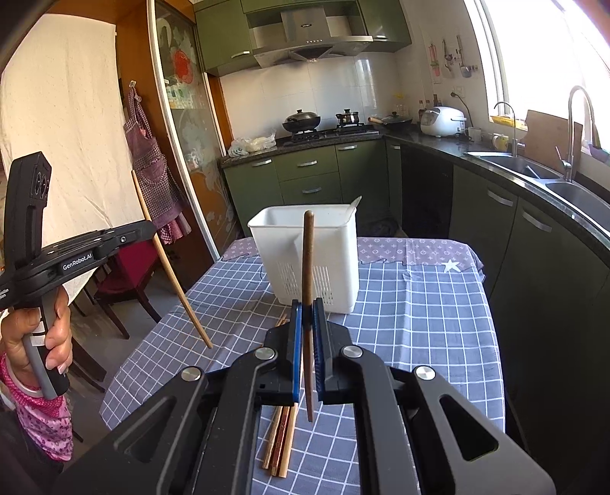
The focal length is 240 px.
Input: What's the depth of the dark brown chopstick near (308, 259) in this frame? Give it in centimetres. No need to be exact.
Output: It's roughly 12 cm from the lens.
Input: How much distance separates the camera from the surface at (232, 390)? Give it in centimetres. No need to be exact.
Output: Looks like 6 cm.
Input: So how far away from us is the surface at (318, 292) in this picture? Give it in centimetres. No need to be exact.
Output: The depth is 35 cm.
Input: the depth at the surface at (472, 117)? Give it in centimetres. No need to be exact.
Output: I'd estimate 109 cm.
